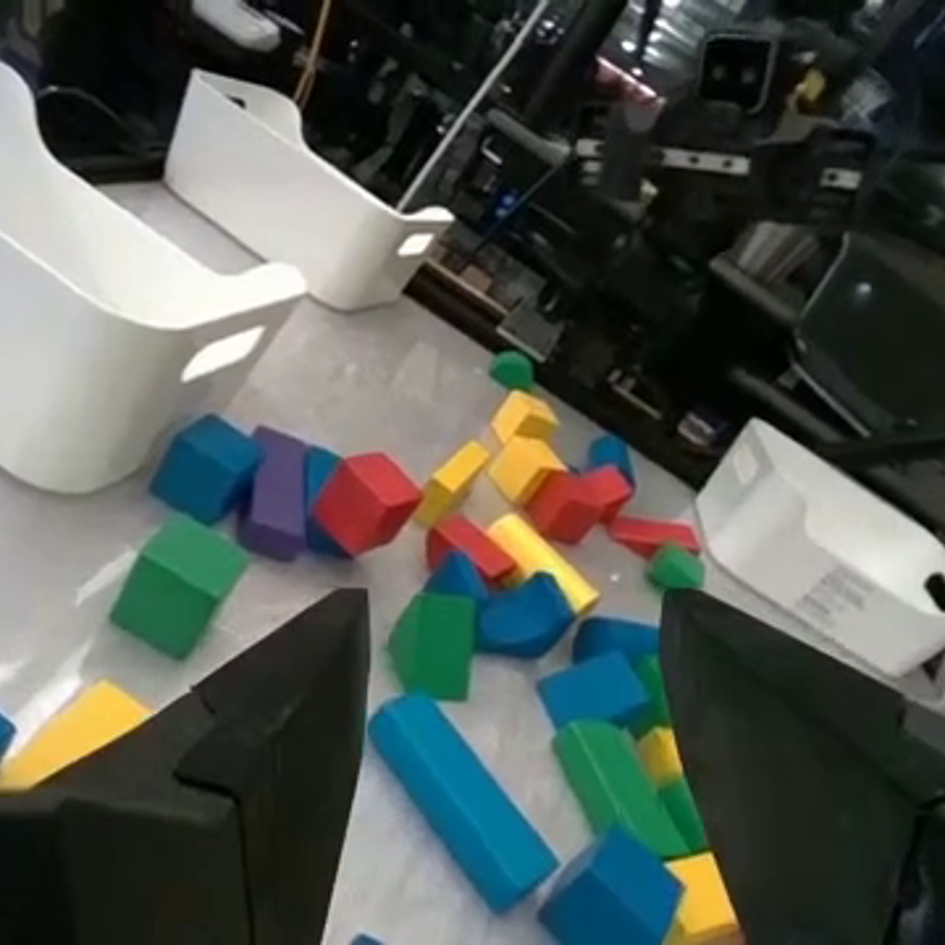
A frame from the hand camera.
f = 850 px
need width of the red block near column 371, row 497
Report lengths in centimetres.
3.7 centimeters
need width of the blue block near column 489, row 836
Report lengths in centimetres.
2.6 centimeters
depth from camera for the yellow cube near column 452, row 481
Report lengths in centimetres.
43.6 centimeters
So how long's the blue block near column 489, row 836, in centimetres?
7.7 centimeters
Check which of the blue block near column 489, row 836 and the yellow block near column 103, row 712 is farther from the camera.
the blue block
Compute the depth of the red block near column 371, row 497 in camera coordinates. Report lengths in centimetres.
35.2 centimeters
